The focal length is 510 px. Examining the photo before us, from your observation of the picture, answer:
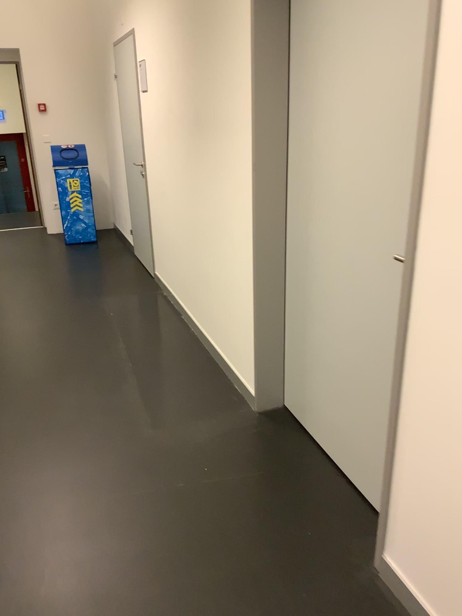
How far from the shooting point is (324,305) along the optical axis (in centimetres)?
207

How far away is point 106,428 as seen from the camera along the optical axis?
8.15 feet

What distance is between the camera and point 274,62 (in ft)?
6.78

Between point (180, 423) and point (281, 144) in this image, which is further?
point (180, 423)

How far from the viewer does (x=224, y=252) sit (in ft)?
8.89

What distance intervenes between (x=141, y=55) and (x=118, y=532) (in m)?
3.27

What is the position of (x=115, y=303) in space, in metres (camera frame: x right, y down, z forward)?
(-0.92, 0.02, 4.12)

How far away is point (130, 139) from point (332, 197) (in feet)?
11.0

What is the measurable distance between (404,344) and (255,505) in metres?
1.00

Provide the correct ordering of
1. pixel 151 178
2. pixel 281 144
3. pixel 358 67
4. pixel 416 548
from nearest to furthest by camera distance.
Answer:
pixel 416 548 < pixel 358 67 < pixel 281 144 < pixel 151 178

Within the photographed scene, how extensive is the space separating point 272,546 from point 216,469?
1.53 feet

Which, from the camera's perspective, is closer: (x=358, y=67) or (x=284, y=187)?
(x=358, y=67)

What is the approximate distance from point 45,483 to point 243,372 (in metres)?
1.09

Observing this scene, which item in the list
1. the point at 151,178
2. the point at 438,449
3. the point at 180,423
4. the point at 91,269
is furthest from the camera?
the point at 91,269

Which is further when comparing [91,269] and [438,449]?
[91,269]

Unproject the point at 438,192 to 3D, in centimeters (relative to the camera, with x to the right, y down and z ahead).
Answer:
(48, -25, 119)

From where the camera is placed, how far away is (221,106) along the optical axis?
2.43m

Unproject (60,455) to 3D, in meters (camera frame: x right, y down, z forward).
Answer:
(-0.76, 0.69, 2.29)

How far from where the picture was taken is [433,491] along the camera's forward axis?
4.48 ft

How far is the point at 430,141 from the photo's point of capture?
1.18m

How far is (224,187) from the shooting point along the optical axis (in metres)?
2.57

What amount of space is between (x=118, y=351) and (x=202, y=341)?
1.82 ft

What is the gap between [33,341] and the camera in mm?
3443
